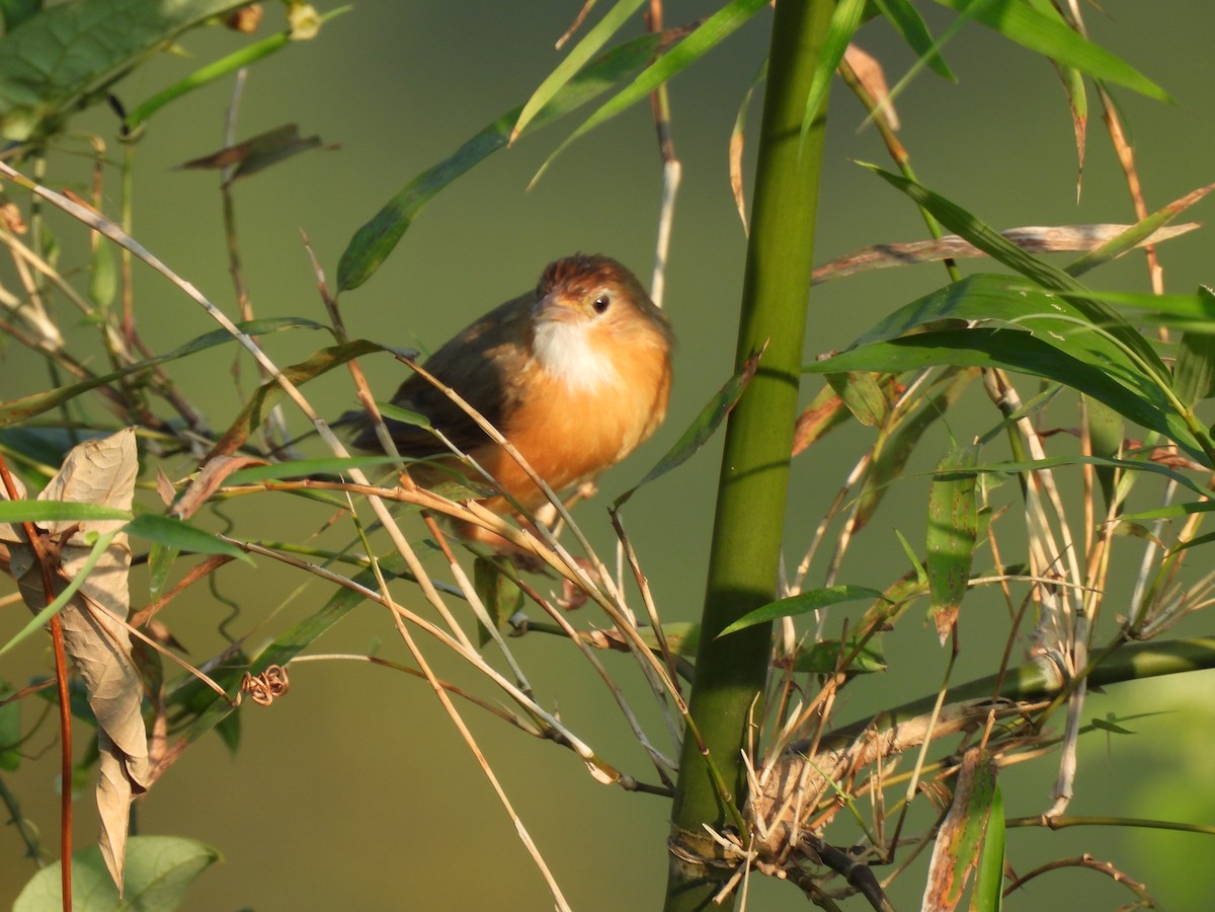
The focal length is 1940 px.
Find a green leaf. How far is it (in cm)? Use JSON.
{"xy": [1015, 359], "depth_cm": 35.8}
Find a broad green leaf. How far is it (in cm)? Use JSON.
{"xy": [479, 151], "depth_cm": 39.4}
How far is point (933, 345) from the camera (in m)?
0.364
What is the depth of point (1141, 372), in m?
0.357
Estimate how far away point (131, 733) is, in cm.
37.0
